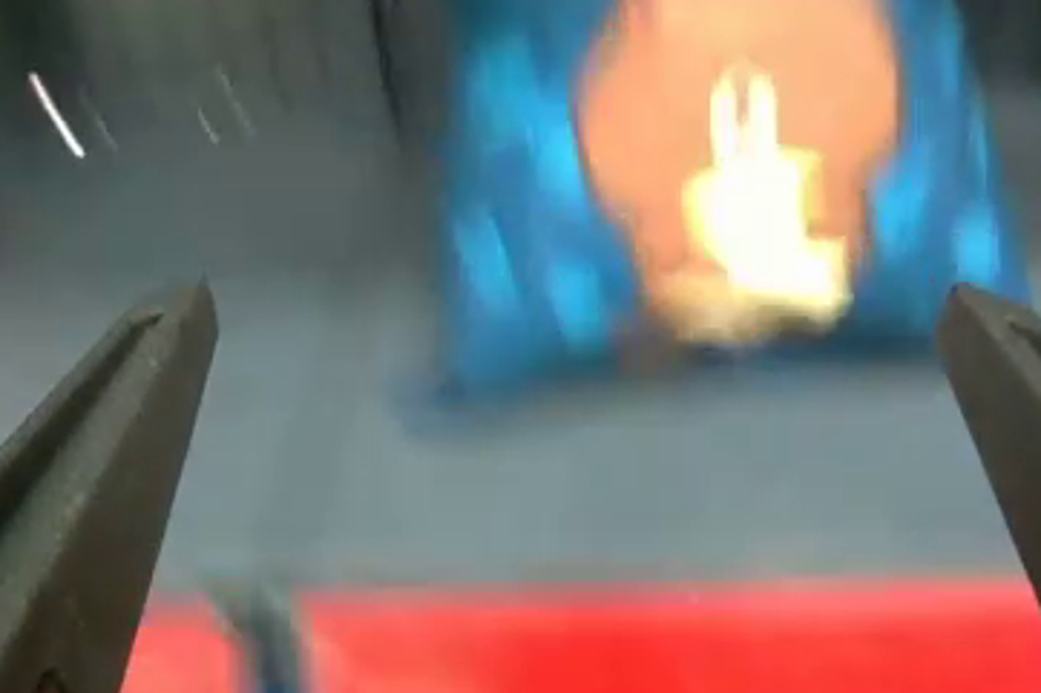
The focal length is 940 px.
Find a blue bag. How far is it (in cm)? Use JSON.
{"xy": [723, 176], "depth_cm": 24.8}
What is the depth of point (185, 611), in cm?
25.2
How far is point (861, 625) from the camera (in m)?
0.236
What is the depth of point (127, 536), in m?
0.094
